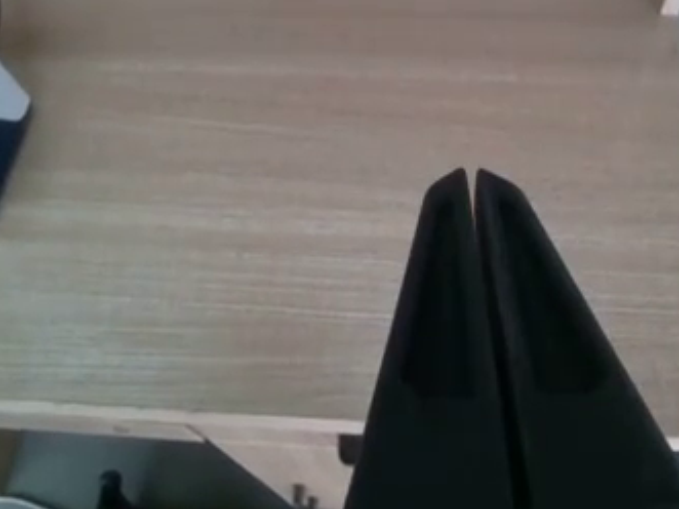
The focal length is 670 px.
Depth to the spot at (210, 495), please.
107.9 centimeters
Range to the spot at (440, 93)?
49.3 centimeters
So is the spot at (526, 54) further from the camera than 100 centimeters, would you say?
No
